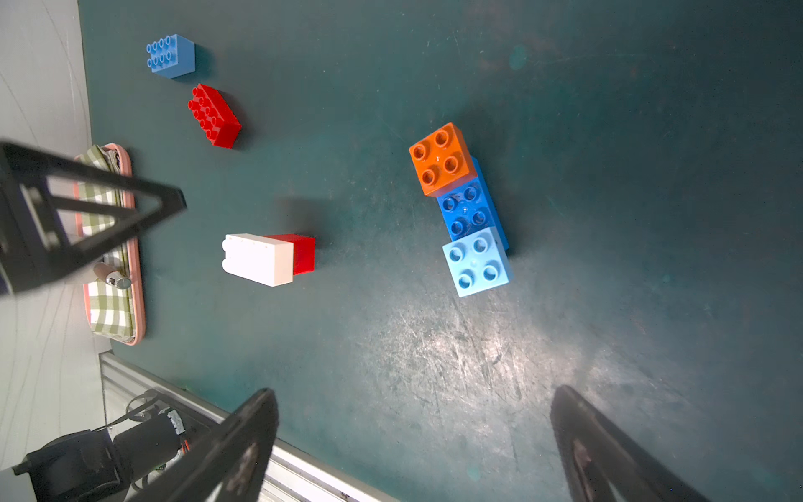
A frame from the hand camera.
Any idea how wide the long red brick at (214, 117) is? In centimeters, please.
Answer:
3.8 cm
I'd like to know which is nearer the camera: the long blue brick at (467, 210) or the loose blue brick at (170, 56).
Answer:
the long blue brick
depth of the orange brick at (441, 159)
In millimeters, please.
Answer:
176 mm
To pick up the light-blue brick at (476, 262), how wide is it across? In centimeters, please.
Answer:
3.3 cm
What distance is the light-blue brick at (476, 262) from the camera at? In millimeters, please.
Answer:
169 mm
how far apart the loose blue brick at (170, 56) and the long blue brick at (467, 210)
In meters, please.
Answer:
0.412 m
